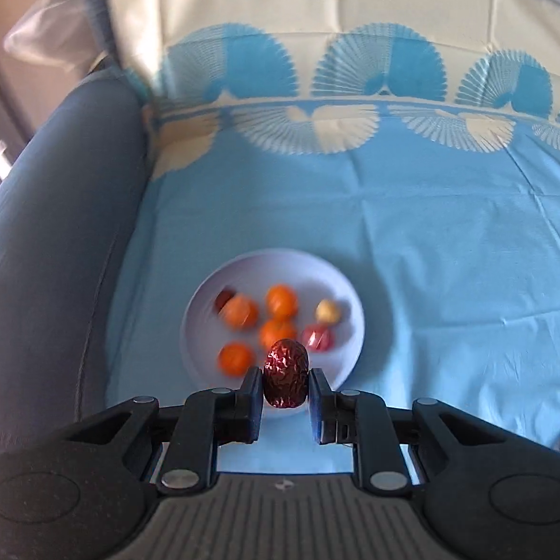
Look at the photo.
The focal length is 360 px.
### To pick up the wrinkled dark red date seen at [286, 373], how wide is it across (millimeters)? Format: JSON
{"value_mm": 19}

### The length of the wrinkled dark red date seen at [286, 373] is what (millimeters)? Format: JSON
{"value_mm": 29}

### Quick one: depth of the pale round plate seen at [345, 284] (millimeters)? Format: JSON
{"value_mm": 400}

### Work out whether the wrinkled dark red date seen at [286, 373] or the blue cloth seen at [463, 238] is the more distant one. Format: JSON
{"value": "blue cloth"}

